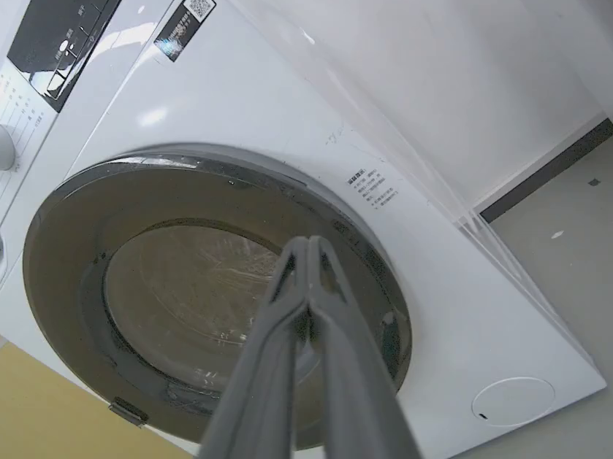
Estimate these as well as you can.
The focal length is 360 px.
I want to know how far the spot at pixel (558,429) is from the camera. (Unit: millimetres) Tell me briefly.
Around 518 mm.
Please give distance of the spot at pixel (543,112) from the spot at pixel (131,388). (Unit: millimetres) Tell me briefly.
Roughly 976 mm in a straight line.
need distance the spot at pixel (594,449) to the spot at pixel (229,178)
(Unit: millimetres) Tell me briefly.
Looks like 592 mm.
